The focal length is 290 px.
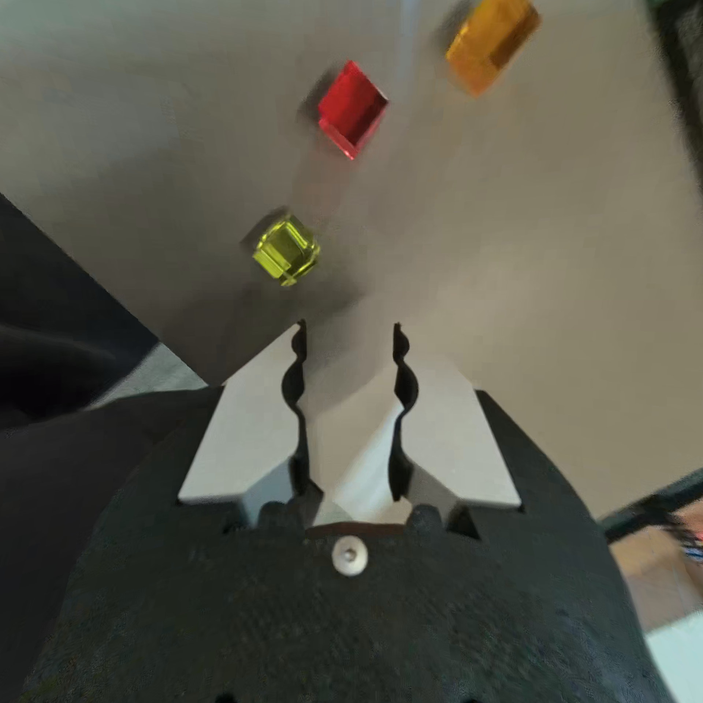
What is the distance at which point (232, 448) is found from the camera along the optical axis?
0.073 m

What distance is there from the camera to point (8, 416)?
0.148 m

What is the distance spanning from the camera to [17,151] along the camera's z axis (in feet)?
0.516

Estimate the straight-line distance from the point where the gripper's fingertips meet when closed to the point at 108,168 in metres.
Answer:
0.159

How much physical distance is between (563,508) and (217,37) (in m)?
0.232

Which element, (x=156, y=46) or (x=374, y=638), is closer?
(x=374, y=638)

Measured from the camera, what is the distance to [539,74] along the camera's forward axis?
6.04 inches

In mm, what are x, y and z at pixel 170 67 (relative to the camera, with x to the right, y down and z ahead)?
(-91, -142, 148)

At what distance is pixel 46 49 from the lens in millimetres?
144

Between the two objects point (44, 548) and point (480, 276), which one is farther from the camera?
point (480, 276)

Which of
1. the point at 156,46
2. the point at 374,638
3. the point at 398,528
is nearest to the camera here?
the point at 374,638

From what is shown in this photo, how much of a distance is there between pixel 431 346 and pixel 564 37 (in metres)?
0.172

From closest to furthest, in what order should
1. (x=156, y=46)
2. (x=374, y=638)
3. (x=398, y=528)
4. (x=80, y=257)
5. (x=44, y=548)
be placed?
(x=374, y=638) → (x=44, y=548) → (x=156, y=46) → (x=80, y=257) → (x=398, y=528)

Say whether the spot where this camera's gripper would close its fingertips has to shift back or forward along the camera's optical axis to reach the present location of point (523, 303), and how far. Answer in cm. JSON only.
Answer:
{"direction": "forward", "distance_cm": 4.1}

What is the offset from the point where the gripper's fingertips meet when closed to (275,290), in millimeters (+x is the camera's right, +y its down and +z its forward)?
(-48, -24, 34)

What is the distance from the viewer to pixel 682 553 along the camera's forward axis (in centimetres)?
115.3

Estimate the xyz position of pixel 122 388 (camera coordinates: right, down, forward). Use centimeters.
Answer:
(-71.6, 11.5, 92.3)

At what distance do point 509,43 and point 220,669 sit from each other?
0.724 ft

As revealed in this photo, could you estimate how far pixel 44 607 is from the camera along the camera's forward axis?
0.099m

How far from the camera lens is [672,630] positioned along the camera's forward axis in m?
1.270

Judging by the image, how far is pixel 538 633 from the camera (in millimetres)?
42

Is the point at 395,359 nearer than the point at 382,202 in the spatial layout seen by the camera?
Yes

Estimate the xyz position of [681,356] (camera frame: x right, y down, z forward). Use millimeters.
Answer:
(233, 4, 209)

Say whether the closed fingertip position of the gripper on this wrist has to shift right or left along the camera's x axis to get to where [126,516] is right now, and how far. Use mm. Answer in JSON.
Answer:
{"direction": "left", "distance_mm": 45}

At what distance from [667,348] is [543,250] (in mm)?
121

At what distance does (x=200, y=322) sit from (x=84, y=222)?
82 millimetres

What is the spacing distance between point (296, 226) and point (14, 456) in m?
0.164
